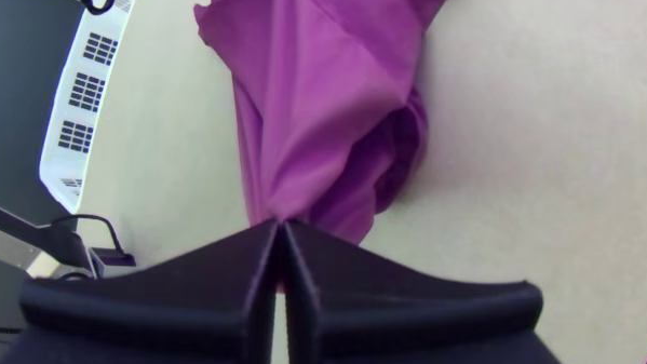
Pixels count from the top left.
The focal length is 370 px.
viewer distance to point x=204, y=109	15.8 inches.
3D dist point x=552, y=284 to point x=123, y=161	22.0 inches.
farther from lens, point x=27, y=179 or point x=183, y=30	Point x=27, y=179.
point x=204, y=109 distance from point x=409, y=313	15.8 inches.
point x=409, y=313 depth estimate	1.6 inches.
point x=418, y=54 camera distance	10.1 inches.
